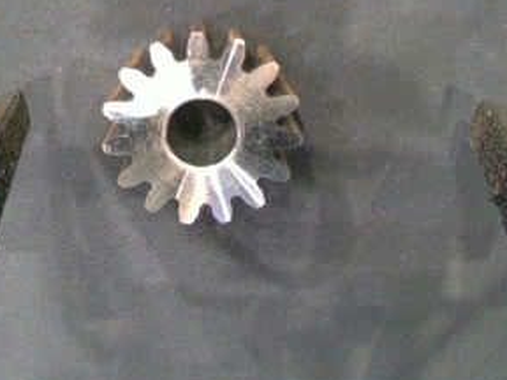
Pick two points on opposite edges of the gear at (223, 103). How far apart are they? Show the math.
Physical size: about 3.8 cm
Edges: (149, 182), (270, 54)
Apparent size = sqrt((270 - 149)^2 + (182 - 54)^2) = 176 px
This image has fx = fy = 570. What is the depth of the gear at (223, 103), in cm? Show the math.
Distance from the camera = focal length * physical size / apparent size = 570 * 3.8 / 176 = 12.3 cm
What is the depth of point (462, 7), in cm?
13.8
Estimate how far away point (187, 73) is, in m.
0.12
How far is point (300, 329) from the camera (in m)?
0.17
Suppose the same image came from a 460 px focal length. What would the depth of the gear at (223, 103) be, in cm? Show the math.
Distance from the camera = focal length * physical size / apparent size = 460 * 3.8 / 176 = 9.9 cm
